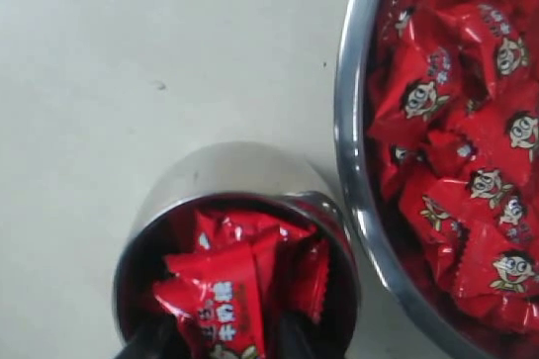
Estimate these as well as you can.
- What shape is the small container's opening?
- Round
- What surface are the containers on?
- A plain, pale tabletop
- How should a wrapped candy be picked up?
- Grip it gently without tearing the wrapper
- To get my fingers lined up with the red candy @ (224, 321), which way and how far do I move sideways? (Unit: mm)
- Left by 1 mm
